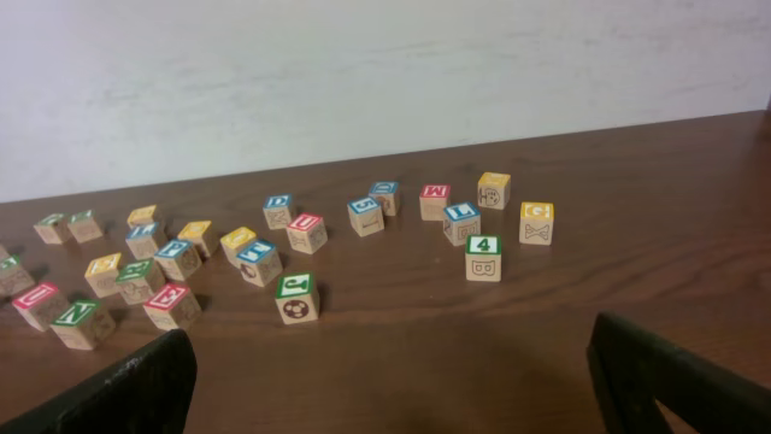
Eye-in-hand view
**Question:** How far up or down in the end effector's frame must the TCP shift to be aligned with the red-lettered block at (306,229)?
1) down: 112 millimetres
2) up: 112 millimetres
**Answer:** 1) down: 112 millimetres

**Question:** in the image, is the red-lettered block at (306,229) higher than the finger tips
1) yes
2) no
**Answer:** 1) yes

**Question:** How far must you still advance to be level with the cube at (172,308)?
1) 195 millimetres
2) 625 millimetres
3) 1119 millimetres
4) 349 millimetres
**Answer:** 1) 195 millimetres

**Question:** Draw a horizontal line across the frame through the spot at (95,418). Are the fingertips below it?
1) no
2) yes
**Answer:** 1) no

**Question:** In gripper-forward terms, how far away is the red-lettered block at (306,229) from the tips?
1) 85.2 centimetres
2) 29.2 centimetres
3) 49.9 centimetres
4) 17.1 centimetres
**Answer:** 2) 29.2 centimetres

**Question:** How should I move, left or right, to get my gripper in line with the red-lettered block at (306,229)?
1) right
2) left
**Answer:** 2) left

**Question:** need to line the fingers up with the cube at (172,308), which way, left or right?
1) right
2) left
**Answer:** 2) left

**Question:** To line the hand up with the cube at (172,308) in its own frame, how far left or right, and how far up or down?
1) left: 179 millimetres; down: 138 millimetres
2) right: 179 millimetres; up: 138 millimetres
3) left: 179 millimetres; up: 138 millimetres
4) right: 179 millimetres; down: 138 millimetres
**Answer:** 1) left: 179 millimetres; down: 138 millimetres

